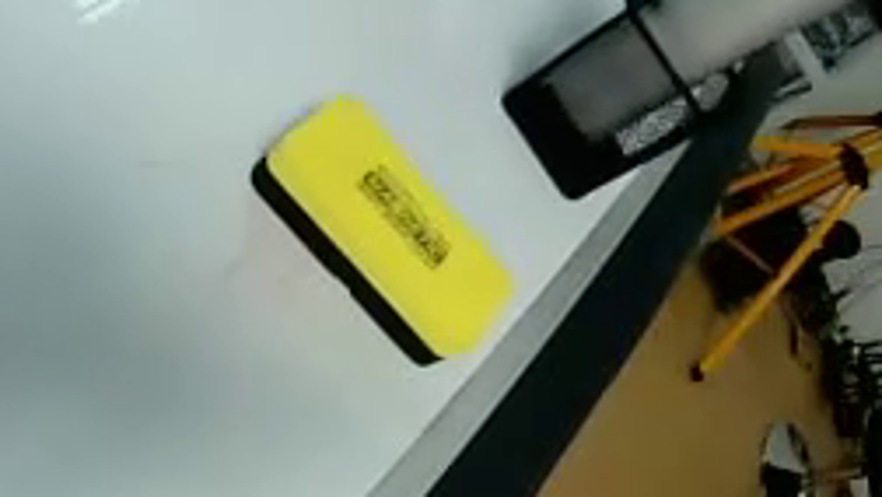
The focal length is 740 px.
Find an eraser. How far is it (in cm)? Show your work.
Pixel: (386, 225)
Edges: (291, 122), (485, 343)
Apparent span = √((485 - 291)² + (343 - 122)²) = 294 px
True span ≈ 11.4 cm
Distance from the camera = focal length × true span / apparent span = 740 × 11.4 / 294 = 28.7 cm
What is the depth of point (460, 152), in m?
0.36
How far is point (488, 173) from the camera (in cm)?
36.4
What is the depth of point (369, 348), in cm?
29.3
